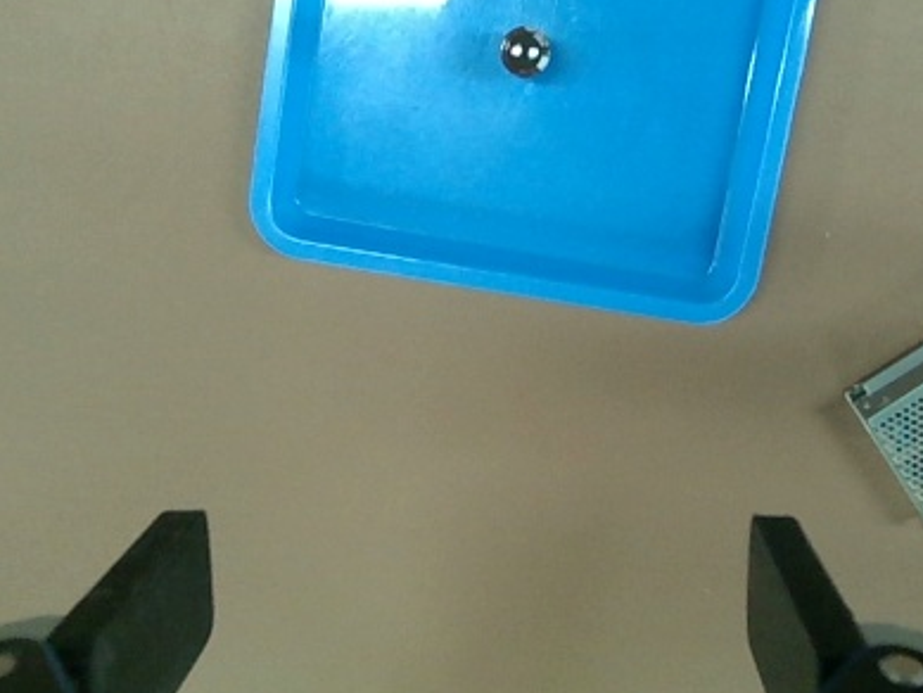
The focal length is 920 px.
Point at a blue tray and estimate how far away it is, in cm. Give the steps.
Pixel: (610, 176)
Endpoints: (271, 39), (788, 127)
Span in pixels = sqrt((788 - 271)**2 + (127 - 39)**2) = 524 px
Real span ~ 33.1 cm
Depth = focal length * real span / span in pixels = 920 * 33.1 / 524 = 58.1 cm
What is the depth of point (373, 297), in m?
0.630
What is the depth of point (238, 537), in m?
0.654
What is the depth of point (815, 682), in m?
0.114
